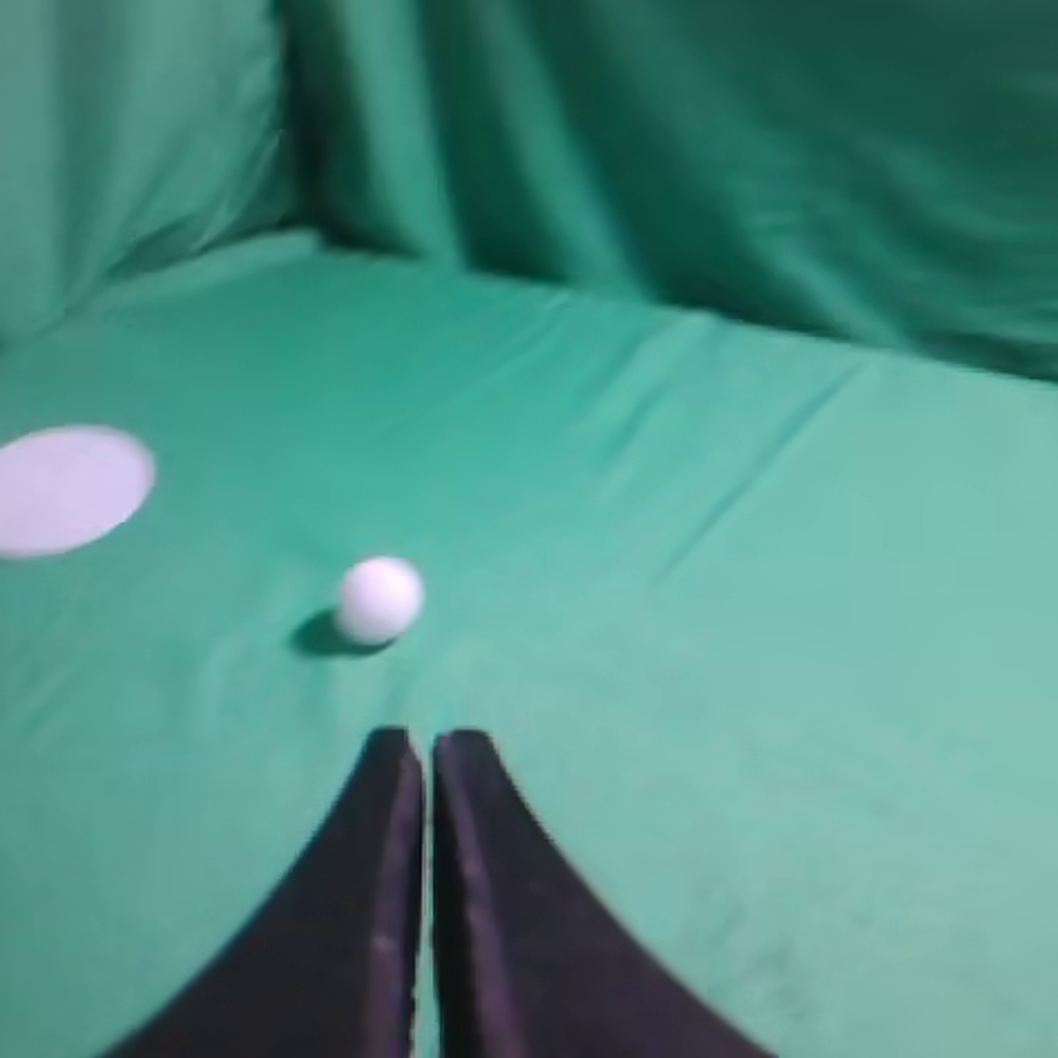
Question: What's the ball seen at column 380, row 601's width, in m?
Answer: ~0.040 metres

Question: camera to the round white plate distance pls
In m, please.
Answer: ~0.700 metres

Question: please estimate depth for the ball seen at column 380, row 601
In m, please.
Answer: ~0.520 metres

